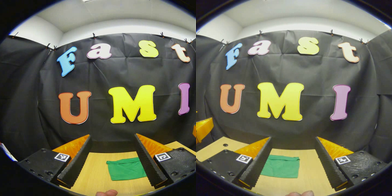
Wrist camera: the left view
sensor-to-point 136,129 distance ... 59 centimeters.
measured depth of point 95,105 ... 71 centimeters.
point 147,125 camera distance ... 56 centimeters.
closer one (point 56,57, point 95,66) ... Point 95,66.
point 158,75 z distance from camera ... 60 centimeters.
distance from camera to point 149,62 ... 65 centimeters.
